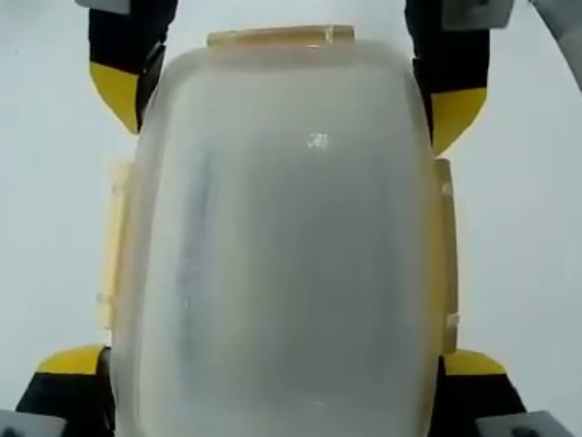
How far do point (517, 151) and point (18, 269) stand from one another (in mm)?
368

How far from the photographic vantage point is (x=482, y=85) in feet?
0.286

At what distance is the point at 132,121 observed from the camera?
0.392ft

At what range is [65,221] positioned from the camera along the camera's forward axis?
0.185m

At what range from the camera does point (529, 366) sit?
13.3 centimetres

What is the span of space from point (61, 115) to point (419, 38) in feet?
0.885

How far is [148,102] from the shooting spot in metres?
0.119

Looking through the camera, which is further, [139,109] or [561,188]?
[561,188]

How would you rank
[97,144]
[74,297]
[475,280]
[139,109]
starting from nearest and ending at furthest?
1. [139,109]
2. [475,280]
3. [74,297]
4. [97,144]

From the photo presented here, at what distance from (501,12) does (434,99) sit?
0.040m

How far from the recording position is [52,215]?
188 millimetres

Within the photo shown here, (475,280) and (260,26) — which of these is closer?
(475,280)

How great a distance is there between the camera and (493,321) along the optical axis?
143 mm

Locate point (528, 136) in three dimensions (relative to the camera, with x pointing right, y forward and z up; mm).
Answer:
(159, 166, 52)

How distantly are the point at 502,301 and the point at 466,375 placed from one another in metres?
0.089

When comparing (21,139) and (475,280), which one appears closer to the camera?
(475,280)

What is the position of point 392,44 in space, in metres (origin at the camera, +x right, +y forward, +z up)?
(0.071, 0.192, 0.120)

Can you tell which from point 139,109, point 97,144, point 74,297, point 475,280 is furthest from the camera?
point 97,144

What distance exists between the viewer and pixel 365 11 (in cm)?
20.2

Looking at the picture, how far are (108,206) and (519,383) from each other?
0.903 ft

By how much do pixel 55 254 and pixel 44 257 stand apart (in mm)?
13

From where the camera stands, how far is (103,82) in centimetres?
10.1

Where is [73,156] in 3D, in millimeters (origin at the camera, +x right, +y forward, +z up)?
(-163, 197, 45)
